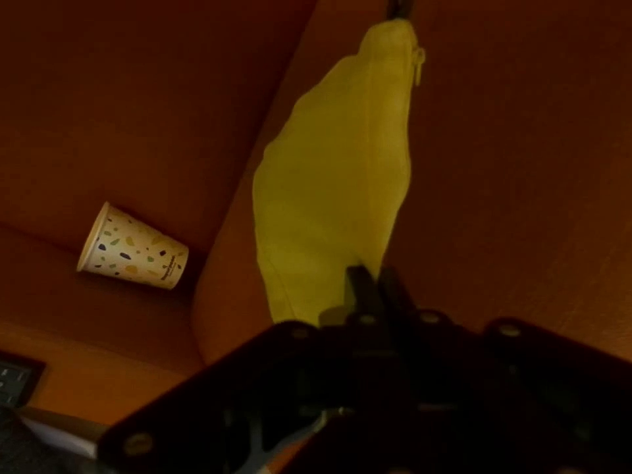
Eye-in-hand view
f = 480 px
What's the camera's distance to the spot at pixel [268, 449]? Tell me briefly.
The spot at pixel [268, 449] lies at roughly 11.2 cm from the camera.
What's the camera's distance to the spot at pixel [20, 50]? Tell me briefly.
The spot at pixel [20, 50] lies at roughly 51.3 cm from the camera.
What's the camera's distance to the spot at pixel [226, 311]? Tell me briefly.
The spot at pixel [226, 311] lies at roughly 49.2 cm from the camera.
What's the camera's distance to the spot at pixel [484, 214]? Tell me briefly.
The spot at pixel [484, 214] lies at roughly 30.9 cm from the camera.
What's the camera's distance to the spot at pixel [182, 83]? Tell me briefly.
The spot at pixel [182, 83] lies at roughly 55.2 cm from the camera.
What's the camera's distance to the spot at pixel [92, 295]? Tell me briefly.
The spot at pixel [92, 295] lies at roughly 51.6 cm from the camera.
